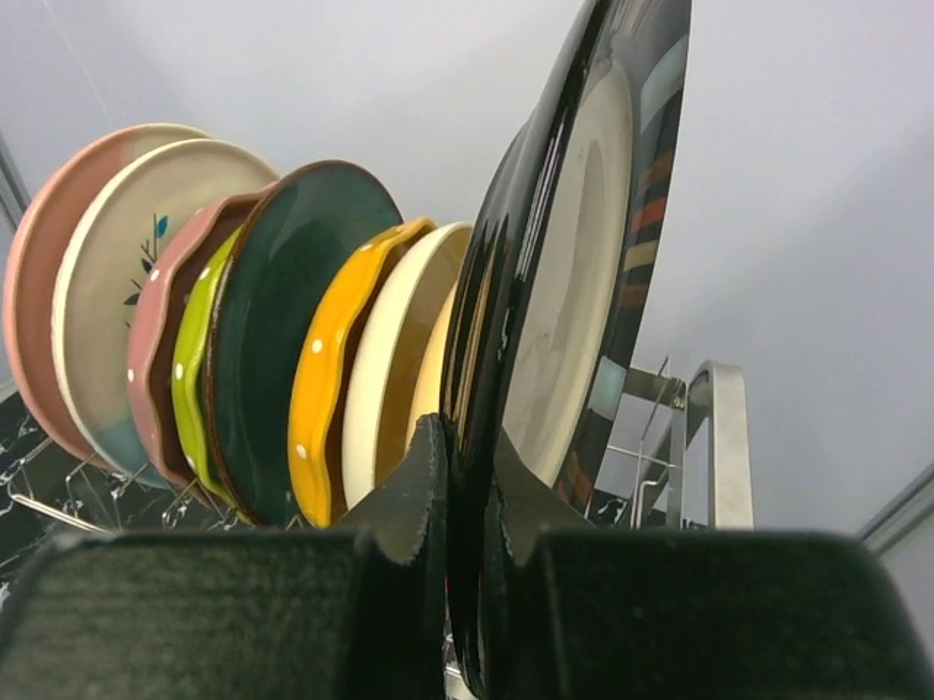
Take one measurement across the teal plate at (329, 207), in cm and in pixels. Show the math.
Actual size ≈ 17.4 cm
Opposite edges: (227, 486), (341, 163)
Size in pixels = √((341 - 227)² + (486 - 163)²) = 343 px
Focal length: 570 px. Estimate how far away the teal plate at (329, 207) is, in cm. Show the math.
Distance = focal length · actual size / size in pixels = 570 · 17.4 / 343 = 28.9 cm
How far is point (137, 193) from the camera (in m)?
0.282
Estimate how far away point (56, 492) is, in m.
0.694
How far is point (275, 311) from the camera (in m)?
0.286
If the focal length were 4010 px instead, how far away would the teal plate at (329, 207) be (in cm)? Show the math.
Distance = focal length · actual size / size in pixels = 4010 · 17.4 / 343 = 203.4 cm
